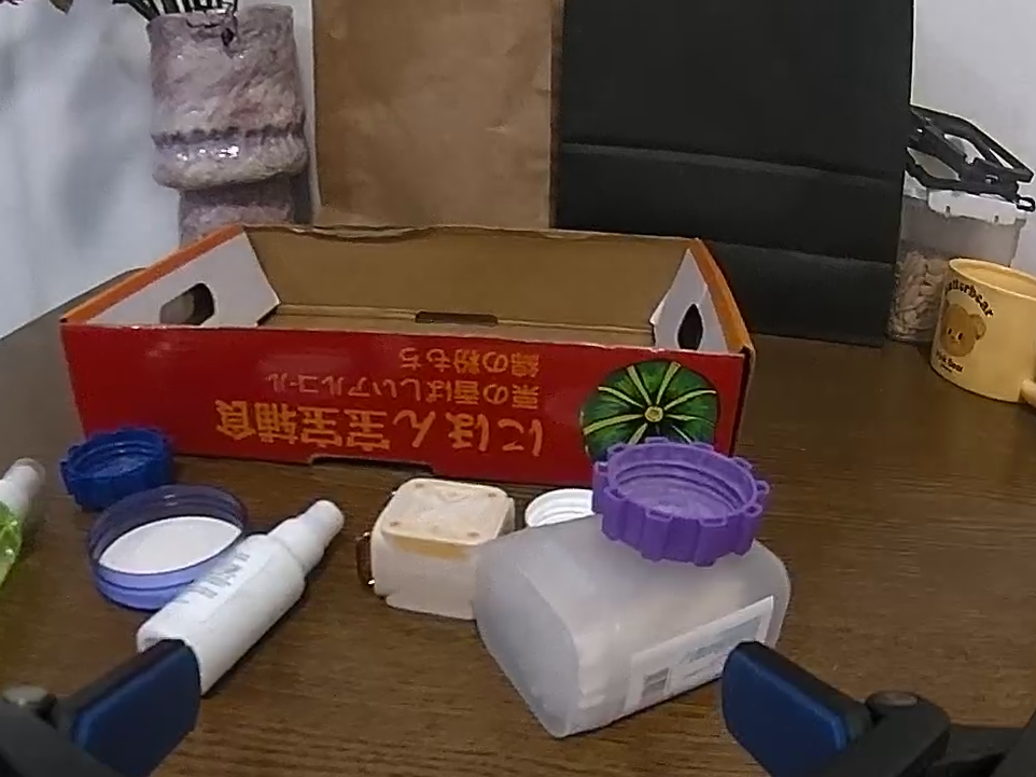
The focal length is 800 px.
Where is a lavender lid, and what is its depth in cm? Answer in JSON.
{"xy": [168, 545], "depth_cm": 31.4}
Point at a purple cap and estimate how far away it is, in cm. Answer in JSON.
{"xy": [680, 502], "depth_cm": 22.7}
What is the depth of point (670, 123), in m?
0.515
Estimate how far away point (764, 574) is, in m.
0.232
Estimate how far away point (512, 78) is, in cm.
56.6
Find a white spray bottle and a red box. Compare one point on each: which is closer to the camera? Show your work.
White spray bottle: at (247, 592), depth ≈ 25.2 cm
Red box: at (408, 392), depth ≈ 34.7 cm
Compare the depths: 25.2 < 34.7
Closer to the camera: white spray bottle
